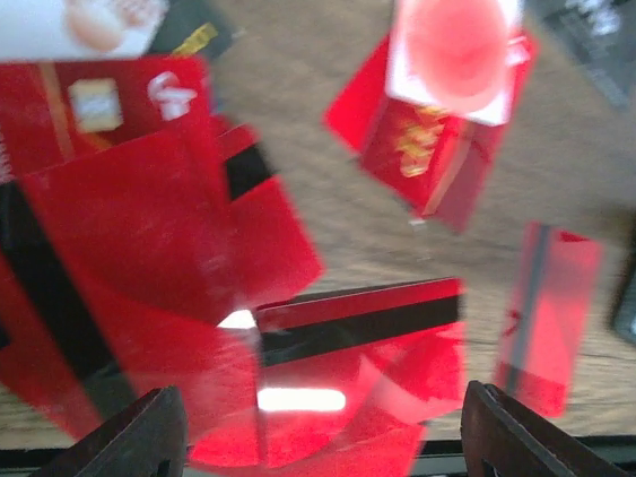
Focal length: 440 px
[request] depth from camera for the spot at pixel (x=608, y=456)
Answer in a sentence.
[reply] In camera coordinates, the spot at pixel (x=608, y=456) has a depth of 22.6 centimeters.
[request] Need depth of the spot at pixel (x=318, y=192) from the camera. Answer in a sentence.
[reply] Measured from the camera, the spot at pixel (x=318, y=192) is 14.4 centimeters away.
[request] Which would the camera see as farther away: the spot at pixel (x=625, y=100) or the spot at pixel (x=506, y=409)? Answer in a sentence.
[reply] For the spot at pixel (x=625, y=100) versus the spot at pixel (x=506, y=409), the deeper object is the spot at pixel (x=625, y=100).
